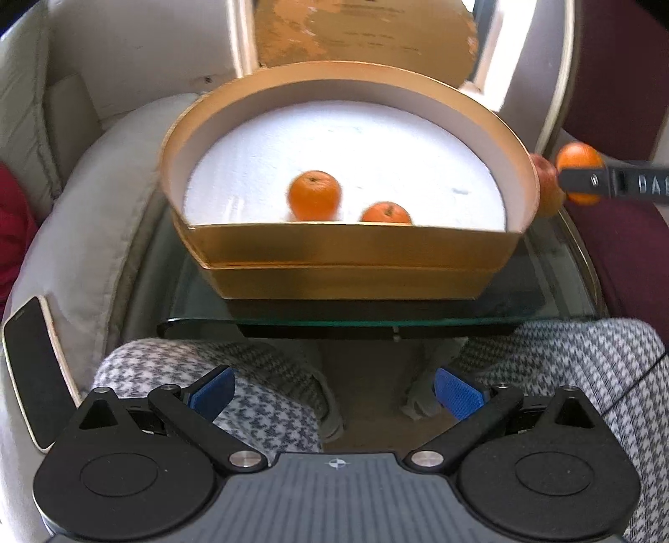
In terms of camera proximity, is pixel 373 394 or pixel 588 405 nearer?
pixel 588 405

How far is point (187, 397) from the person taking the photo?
94mm

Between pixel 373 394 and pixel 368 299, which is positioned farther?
pixel 373 394

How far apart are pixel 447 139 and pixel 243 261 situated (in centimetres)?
31.3

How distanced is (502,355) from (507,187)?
0.775 ft

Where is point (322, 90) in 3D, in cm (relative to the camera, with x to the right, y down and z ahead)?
(-2.8, -28.7, 37.6)

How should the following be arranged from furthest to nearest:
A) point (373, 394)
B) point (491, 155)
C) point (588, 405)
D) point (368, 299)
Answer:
point (373, 394), point (491, 155), point (368, 299), point (588, 405)

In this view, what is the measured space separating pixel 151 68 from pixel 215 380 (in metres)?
0.614

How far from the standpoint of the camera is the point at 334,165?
317 millimetres

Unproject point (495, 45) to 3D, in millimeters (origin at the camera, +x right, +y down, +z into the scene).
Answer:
(291, -469, 396)

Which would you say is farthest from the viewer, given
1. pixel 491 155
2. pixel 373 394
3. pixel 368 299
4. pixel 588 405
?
pixel 373 394

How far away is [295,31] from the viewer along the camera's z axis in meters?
0.350

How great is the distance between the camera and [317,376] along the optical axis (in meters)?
0.536

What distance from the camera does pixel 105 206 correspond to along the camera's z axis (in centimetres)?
28.5

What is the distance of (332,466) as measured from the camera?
5.7cm

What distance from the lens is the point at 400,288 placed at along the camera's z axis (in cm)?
24.3

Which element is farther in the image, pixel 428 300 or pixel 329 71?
pixel 329 71

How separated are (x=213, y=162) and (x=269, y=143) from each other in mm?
70

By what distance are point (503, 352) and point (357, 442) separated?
33.9 centimetres

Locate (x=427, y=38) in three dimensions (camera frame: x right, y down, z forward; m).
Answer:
(0.135, -0.402, 0.356)

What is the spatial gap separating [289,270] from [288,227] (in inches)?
1.64

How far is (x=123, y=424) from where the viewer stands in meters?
0.062

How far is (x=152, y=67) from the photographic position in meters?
0.383
